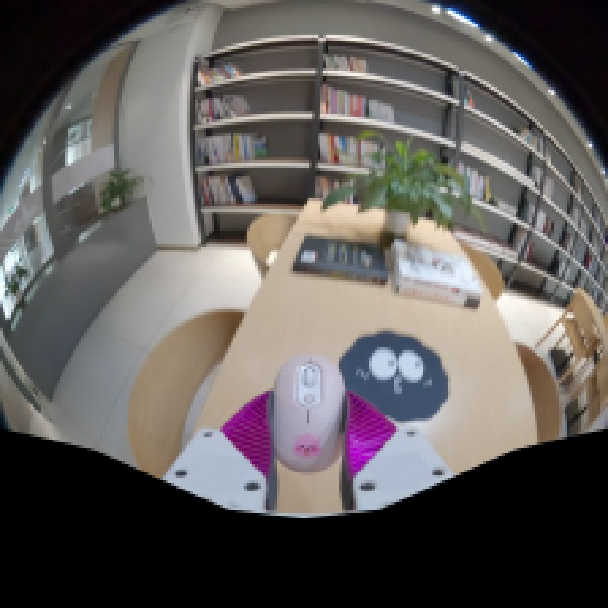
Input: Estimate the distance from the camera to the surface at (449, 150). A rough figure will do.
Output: 143 cm
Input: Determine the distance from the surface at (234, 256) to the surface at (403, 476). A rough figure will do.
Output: 230 cm
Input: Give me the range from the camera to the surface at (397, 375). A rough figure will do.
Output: 40 cm
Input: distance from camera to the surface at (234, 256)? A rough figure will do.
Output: 219 cm
